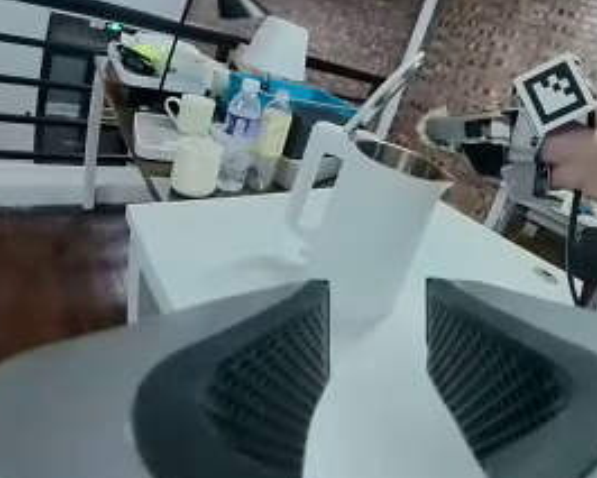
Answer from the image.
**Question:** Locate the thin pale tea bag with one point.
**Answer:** I can't spot any thin pale tea bag.

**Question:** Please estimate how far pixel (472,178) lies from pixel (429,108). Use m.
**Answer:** 0.663 m

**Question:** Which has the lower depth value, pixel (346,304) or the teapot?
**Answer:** The teapot

